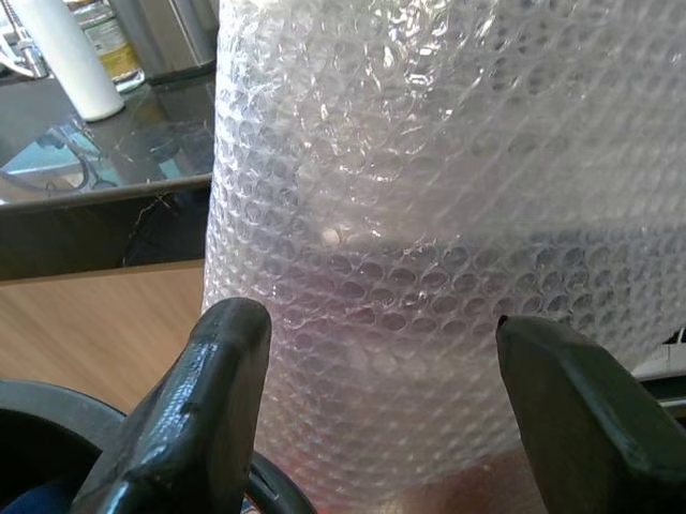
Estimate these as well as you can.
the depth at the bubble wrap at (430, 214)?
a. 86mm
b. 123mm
b. 123mm
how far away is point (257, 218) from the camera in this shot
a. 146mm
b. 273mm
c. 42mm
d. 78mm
a. 146mm
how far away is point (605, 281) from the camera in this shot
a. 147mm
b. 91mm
a. 147mm
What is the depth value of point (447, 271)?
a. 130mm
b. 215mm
a. 130mm
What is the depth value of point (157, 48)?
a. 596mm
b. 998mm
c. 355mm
a. 596mm
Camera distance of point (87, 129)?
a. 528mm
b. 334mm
a. 528mm
